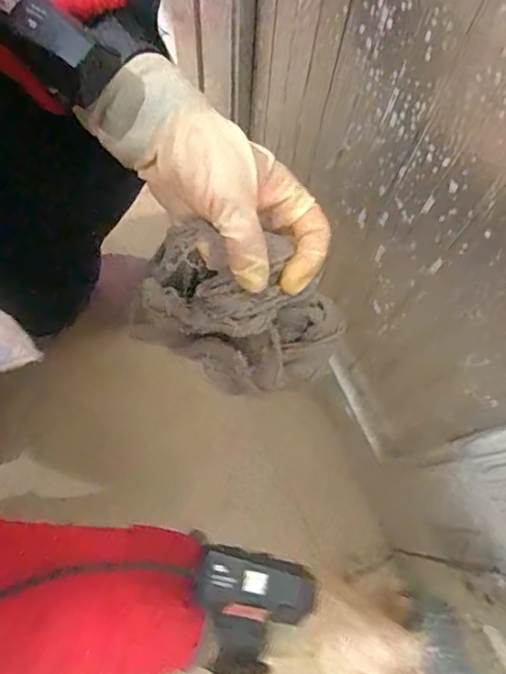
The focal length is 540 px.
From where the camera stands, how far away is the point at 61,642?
0.984 ft

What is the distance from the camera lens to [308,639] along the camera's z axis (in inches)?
14.85

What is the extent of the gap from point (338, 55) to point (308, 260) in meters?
0.144

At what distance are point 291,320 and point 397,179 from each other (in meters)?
0.114

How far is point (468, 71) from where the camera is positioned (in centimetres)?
23.6

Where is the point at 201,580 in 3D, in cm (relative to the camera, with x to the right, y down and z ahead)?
(-3.0, 13.7, 31.8)

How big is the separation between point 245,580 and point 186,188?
0.224 m

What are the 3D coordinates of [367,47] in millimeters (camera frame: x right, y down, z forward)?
(66, -168, 306)

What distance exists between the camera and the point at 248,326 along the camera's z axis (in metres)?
0.299

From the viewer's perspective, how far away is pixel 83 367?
69.3cm

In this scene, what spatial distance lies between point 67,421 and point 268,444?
0.251 meters

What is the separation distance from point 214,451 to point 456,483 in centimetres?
35.7

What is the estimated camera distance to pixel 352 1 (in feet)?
0.985

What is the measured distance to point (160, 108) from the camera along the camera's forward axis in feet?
0.951

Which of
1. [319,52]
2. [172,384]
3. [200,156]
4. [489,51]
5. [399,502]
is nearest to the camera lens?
[489,51]

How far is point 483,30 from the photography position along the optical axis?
221 mm

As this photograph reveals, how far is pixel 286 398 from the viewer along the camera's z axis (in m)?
0.701

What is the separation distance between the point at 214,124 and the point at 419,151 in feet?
0.378

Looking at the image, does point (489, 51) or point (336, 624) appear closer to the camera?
point (489, 51)

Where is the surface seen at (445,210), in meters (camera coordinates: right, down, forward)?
(0.107, -0.071, 0.301)

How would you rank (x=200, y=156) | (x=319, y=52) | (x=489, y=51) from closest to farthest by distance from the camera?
(x=489, y=51) → (x=200, y=156) → (x=319, y=52)

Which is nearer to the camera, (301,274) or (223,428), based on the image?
(301,274)

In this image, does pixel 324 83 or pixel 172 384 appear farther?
pixel 172 384
